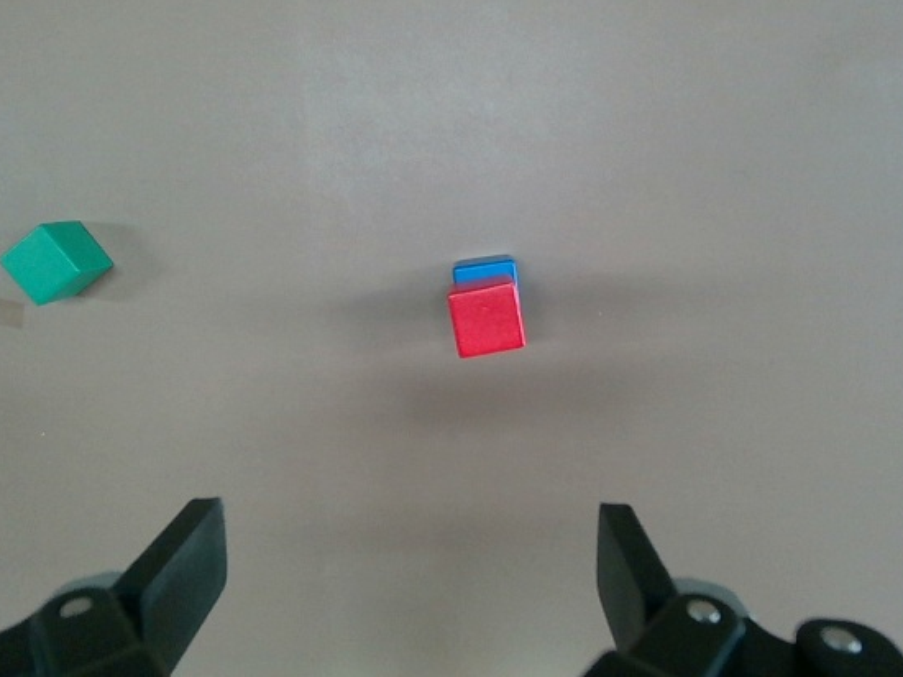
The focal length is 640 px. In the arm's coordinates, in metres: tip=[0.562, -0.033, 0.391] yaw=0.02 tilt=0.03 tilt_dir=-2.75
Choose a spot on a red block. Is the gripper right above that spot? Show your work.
Red block: pixel (485, 306)
Where the gripper would land: (450, 316)
Offset right in the image ~ 0.025 m
Offset up in the image ~ 0.006 m
Image right, in the arm's axes = (cos(yaw), sin(yaw)) = (cos(0.02), sin(0.02)) = (1.000, 0.020)
Image up, in the arm's axes = (-sin(yaw), cos(yaw)) = (-0.020, 1.000)
Move = offset right * image right + offset up * image up = 0.025 * (1.000, 0.020) + 0.006 * (-0.020, 1.000) = (0.025, 0.007) m
New position = tip + move = (0.562, -0.033) + (0.025, 0.007) = (0.587, -0.026) m
Length of the move = sqrt(0.025**2 + 0.007**2) = 0.026 m
Lined up (within 0.02 m)? 0.026 >= 0.02, so no
